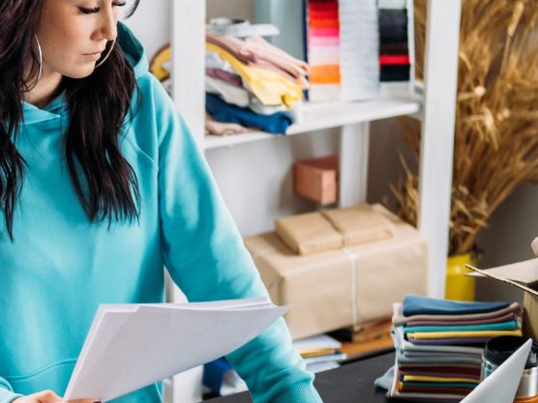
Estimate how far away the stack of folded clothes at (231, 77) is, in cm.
333.2
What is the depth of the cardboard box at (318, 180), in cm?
382.6
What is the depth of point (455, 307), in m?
2.184
